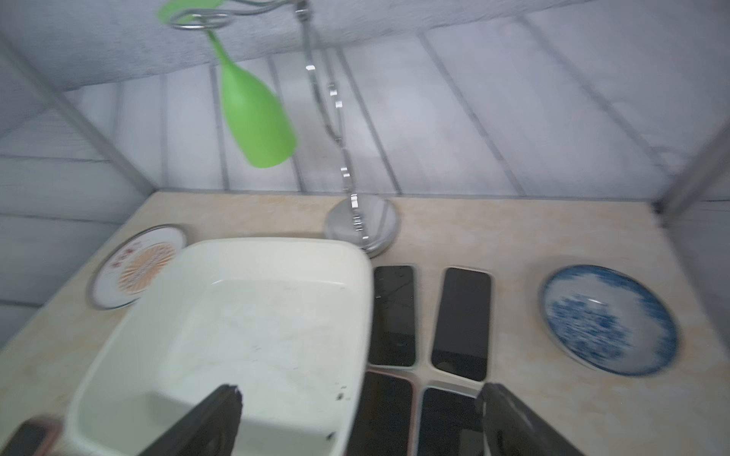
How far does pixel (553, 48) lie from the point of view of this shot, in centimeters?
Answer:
~32.0 cm
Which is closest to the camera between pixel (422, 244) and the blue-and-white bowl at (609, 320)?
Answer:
The blue-and-white bowl at (609, 320)
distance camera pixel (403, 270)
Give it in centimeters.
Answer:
~39.3 cm
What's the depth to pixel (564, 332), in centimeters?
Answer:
~30.0 cm
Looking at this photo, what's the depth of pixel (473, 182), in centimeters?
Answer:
~46.7 cm
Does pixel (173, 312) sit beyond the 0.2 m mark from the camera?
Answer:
Yep
